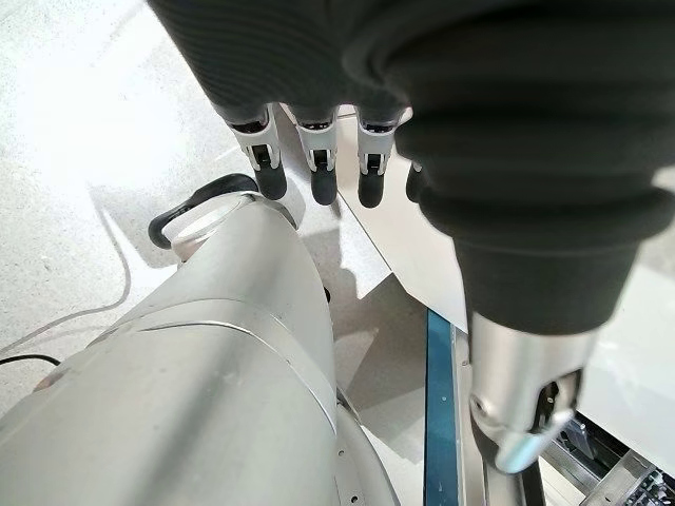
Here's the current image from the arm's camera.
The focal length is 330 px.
The range from the camera to the surface at <308, 121> is 131 millimeters.
The distance from the camera to the surface at <264, 458> comes out to 112 millimeters.
The surface at <32, 55> is at a depth of 427 millimeters.
Along the camera's viewing axis, the surface at <625, 32> is 39 millimeters out.
Looking through the camera, the surface at <477, 483> is about 369 millimeters away.
In camera coordinates, the surface at <17, 345> has a depth of 532 millimeters.
